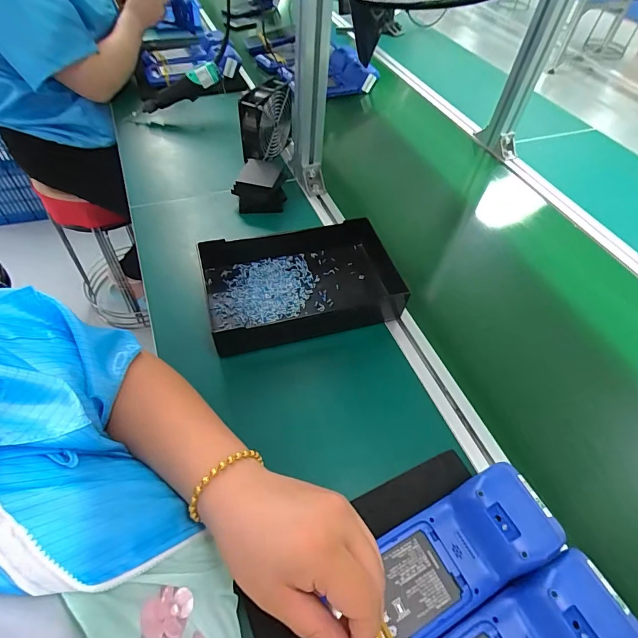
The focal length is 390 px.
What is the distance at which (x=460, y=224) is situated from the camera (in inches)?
40.31

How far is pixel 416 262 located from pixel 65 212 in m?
0.963

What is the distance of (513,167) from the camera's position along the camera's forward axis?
2.773 ft

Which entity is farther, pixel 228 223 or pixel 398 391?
pixel 228 223

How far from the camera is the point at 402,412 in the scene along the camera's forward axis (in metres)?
0.480

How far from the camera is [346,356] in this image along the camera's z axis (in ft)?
1.673

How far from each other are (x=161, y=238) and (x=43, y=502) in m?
0.503

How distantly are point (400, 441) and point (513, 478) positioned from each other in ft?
0.419

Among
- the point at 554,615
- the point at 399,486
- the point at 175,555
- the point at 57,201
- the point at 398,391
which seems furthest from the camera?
the point at 57,201

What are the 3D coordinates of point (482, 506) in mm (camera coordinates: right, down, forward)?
(145, 167, 350)

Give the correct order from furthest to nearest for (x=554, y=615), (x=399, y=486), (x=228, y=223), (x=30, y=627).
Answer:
(x=228, y=223) → (x=399, y=486) → (x=554, y=615) → (x=30, y=627)

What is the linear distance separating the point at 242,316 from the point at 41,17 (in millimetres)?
681

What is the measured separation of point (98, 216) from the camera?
103.1 centimetres

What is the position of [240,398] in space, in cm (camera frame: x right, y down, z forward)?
(-9.6, 9.7, 47.8)

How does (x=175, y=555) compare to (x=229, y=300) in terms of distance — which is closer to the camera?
(x=175, y=555)

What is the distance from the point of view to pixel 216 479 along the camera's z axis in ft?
0.916

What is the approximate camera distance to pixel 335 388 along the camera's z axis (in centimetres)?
48.5

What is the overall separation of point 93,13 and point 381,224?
77.5 centimetres

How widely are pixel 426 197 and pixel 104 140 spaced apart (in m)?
0.761

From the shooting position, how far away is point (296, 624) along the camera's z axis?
0.769 ft

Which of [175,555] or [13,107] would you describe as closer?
[175,555]

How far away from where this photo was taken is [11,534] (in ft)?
0.631

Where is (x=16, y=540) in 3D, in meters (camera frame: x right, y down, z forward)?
(-0.148, 0.108, 0.192)
